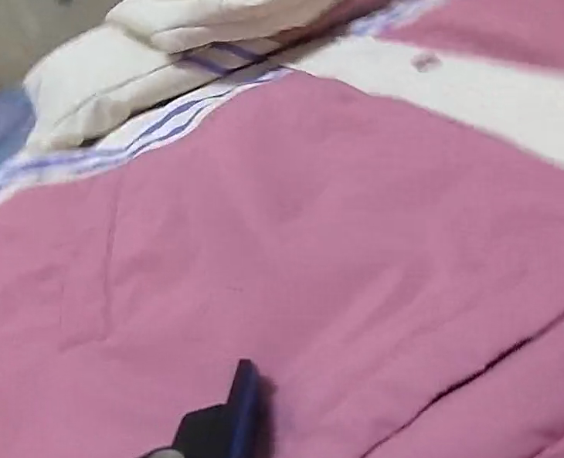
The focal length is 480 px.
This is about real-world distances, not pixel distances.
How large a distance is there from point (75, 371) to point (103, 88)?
0.845 feet

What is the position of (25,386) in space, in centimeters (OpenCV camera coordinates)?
(-9.7, 5.8, 15.3)

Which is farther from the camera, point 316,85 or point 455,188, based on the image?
point 316,85

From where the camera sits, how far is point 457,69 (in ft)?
0.777

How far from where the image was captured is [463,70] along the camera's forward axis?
232mm

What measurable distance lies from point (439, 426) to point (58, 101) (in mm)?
379

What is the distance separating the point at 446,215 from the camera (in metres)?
0.151

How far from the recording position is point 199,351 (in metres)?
0.146

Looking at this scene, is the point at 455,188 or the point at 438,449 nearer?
the point at 438,449

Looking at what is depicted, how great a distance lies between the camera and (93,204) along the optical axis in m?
0.243

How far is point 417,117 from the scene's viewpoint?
203 mm

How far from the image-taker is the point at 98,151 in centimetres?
33.4

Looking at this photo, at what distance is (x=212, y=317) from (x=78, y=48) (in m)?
0.381

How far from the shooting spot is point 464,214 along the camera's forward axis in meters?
0.148

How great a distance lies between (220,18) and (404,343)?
27.4 centimetres

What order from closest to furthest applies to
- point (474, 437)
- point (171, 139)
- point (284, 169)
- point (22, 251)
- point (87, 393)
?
point (474, 437) < point (87, 393) < point (284, 169) < point (22, 251) < point (171, 139)

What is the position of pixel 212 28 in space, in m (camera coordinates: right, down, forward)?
(-0.051, -0.145, 0.318)

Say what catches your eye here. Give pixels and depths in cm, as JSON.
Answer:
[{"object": "pink padded jacket", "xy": [307, 242], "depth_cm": 16.7}]
